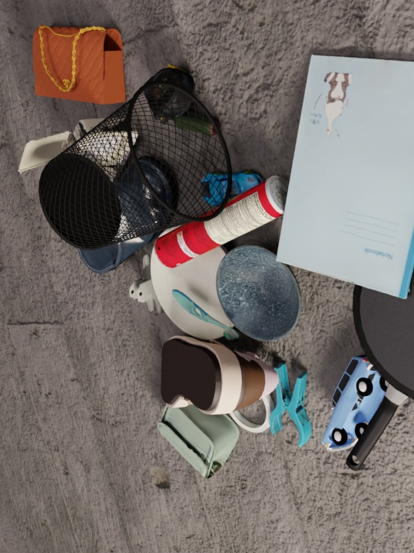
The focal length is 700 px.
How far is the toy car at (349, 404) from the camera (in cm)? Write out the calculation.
Opposite edges: (373, 365), (329, 451)
Real size across the view ~ 12.5 cm
Size in pixels = sqrt((373 - 329)**2 + (451 - 365)**2) = 97 px
Depth = focal length * real size / size in pixels = 700 * 12.5 / 97 = 90.2 cm
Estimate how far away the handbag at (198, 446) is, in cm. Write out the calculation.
Opposite edges: (165, 406), (224, 463)
Real size across the view ~ 13.7 cm
Size in pixels = sqrt((224 - 165)**2 + (463 - 406)**2) = 82 px
Depth = focal length * real size / size in pixels = 700 * 13.7 / 82 = 117.0 cm
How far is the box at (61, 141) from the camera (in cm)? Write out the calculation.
Opposite edges: (22, 153), (105, 119)
Real size across the view ~ 13.5 cm
Size in pixels = sqrt((105 - 22)**2 + (153 - 119)**2) = 90 px
Depth = focal length * real size / size in pixels = 700 * 13.5 / 90 = 105.0 cm
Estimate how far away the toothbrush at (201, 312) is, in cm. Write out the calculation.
Opposite edges: (172, 291), (237, 338)
Real size across the view ~ 12.1 cm
Size in pixels = sqrt((237 - 172)**2 + (338 - 291)**2) = 80 px
Depth = focal length * real size / size in pixels = 700 * 12.1 / 80 = 105.9 cm
